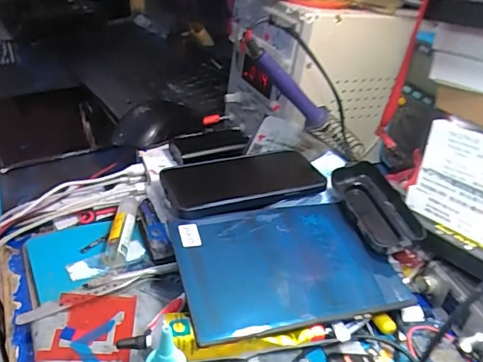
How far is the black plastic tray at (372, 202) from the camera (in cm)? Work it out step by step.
Opposite edges: (348, 165), (404, 248)
Physical size across the view ≈ 9.8 cm
Size in the image = √((404 - 348)² + (248 - 165)²) = 100 px
Focal length ≈ 450 px
Distance = focal length × physical size / size in the image = 450 × 9.8 / 100 = 44.1 cm
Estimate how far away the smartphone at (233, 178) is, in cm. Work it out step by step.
Opposite edges: (165, 195), (319, 172)
Physical size across the view ≈ 16.0 cm
Size in the image = √((319 - 165)² + (195 - 172)²) = 156 px
Distance = focal length × physical size / size in the image = 450 × 16.0 / 156 = 46.2 cm
